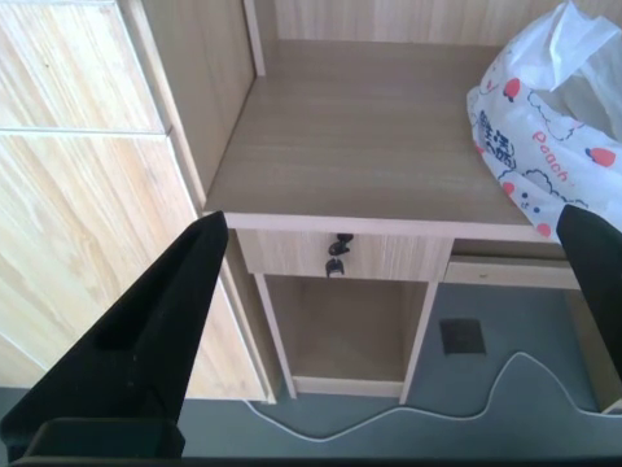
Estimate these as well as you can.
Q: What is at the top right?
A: It is a white plastic bag with red and blue printed designs.
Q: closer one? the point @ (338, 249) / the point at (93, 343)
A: point at (93, 343)
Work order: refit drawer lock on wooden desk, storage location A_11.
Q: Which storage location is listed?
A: A_11
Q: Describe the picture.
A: A gripper's two black fingers are in front of a light wood desk with a small drawer, a printed plastic bag on top, and a pale cable on the grey floor below.
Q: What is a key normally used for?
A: Opening and closing a lock.
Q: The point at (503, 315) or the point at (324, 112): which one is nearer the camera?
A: point at (324, 112)
